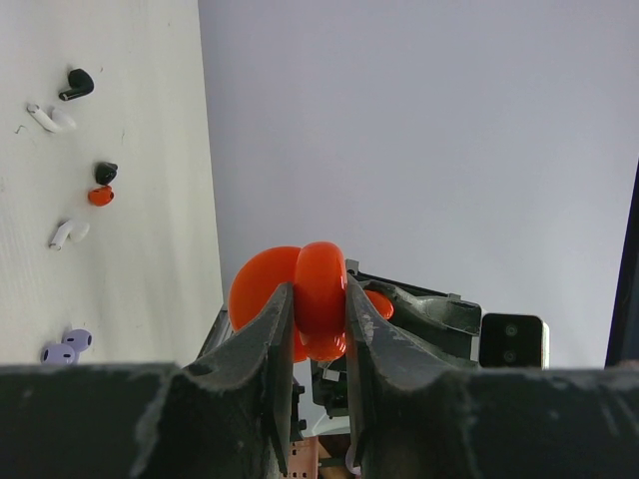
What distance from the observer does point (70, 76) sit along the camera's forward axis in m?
0.269

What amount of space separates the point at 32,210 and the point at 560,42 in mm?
922

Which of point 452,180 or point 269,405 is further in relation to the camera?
point 452,180

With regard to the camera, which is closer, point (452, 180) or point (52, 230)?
point (52, 230)

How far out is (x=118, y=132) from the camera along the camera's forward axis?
343mm

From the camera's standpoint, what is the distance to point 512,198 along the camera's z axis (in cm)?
83.5

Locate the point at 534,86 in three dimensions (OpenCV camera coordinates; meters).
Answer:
(0.425, -0.311, 0.786)

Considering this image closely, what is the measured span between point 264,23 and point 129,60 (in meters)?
0.438

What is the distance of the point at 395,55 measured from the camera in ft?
2.488

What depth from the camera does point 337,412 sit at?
1.216 feet

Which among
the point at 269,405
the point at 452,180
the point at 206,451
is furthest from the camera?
the point at 452,180

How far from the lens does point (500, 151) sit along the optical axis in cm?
81.1

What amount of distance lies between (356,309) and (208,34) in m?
0.774

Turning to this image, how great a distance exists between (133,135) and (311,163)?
1.480 feet

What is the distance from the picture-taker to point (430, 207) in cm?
82.9

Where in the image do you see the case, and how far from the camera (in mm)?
[319,293], 143 mm

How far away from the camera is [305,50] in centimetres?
74.7

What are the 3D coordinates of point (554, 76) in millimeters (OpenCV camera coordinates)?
(465, -331, 784)
